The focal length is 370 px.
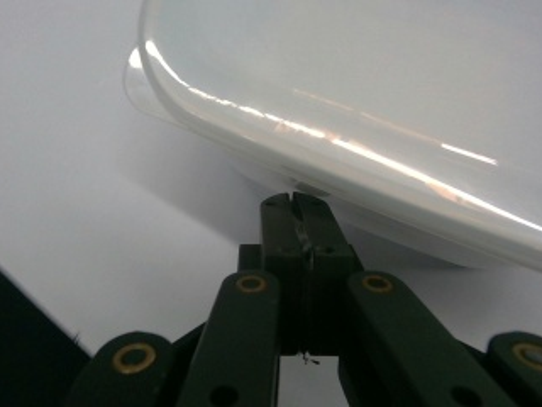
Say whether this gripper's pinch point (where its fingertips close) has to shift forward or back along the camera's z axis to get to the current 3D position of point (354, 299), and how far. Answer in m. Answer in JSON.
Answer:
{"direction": "back", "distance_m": 0.043}

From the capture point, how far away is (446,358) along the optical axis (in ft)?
0.176

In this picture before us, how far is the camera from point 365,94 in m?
0.143

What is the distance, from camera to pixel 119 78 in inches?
6.46

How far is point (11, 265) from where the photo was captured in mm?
156

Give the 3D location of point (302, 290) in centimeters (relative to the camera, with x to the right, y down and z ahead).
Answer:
(0.7, 1.9, 8.0)

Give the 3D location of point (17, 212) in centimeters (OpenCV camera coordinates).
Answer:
(-11.2, 0.4, 15.8)

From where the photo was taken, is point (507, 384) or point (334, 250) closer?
point (507, 384)

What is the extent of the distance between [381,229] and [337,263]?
0.183ft

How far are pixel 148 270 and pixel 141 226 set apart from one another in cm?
1.8

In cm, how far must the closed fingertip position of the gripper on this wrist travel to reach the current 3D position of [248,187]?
4.5

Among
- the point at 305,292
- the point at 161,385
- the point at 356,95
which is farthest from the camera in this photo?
the point at 356,95

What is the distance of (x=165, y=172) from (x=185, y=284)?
4.7 centimetres

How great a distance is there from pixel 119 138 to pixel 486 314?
16.2cm

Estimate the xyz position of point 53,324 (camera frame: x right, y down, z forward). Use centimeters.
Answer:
(-9.3, 5.2, 15.3)

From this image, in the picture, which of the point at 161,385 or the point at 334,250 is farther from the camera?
the point at 334,250

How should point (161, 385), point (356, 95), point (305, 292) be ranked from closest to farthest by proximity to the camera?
point (161, 385) → point (305, 292) → point (356, 95)

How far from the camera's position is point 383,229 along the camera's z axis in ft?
0.420

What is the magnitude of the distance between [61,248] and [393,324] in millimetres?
142

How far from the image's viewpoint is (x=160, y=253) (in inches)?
5.77

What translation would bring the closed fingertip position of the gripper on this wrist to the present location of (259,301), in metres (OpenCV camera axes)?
(-0.008, 0.011, -0.045)

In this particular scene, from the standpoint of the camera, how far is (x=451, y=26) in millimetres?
148

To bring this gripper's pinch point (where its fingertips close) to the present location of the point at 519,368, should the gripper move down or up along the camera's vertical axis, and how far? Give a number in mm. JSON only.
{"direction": "down", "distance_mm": 18}

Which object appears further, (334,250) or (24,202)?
(24,202)

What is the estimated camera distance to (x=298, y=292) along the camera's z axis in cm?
8.0

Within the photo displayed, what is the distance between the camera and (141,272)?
146mm

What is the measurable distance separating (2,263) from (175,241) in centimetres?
8.1
